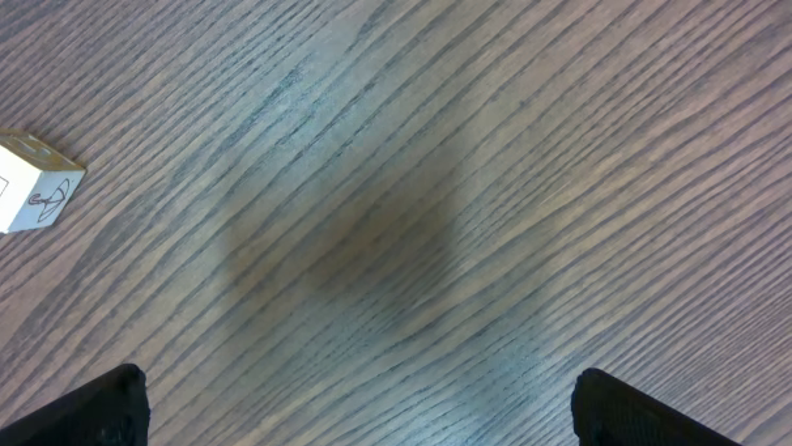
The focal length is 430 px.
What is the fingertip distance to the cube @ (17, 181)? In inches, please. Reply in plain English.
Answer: About 6 in straight-line.
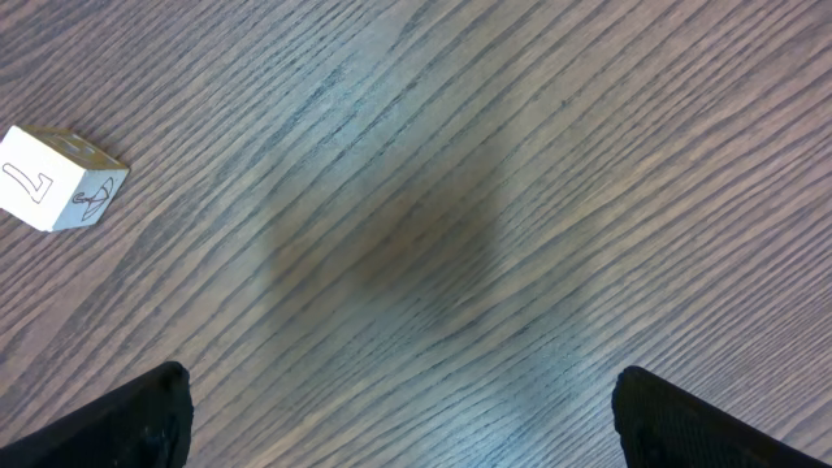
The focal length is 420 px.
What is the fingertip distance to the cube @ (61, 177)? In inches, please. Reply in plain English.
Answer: About 6 in straight-line.
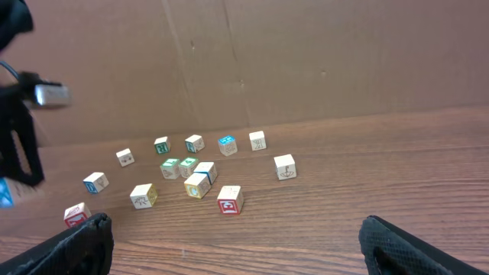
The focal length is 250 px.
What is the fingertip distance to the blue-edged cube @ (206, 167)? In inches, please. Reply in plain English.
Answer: About 14 in straight-line.
